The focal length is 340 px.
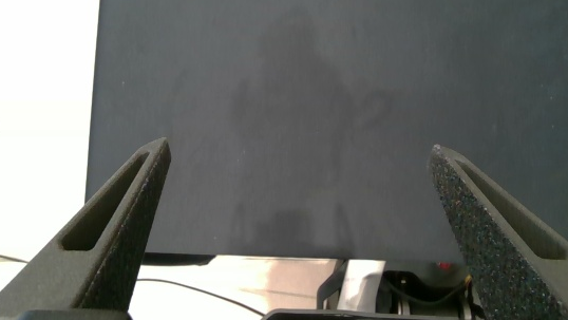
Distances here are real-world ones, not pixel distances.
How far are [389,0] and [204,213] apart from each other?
1.027ft

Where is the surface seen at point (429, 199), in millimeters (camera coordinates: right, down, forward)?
(152, 41, 365)

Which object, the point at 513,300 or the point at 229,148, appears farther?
the point at 229,148

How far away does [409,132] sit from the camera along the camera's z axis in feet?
1.223

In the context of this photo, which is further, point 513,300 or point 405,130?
point 405,130

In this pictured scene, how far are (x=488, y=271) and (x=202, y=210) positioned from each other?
316 mm

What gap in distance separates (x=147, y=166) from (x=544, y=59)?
43.3cm

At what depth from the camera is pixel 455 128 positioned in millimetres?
371

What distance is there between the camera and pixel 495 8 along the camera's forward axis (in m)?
0.381

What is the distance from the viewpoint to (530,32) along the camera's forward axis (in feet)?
1.240

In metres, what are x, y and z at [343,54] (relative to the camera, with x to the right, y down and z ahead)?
(0.066, -0.117, 0.383)

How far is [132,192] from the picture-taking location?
0.302 ft

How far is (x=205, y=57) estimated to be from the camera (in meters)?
0.386

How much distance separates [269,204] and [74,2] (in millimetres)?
344

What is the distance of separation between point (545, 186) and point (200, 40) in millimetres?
403

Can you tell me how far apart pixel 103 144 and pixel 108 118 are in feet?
0.096

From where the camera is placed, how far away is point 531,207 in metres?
0.361

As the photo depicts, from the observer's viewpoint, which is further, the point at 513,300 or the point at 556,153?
the point at 556,153

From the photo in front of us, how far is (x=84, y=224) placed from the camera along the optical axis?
8.2 centimetres

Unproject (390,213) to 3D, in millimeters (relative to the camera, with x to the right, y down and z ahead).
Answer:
(112, 57, 365)

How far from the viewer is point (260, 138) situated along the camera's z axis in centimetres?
37.7
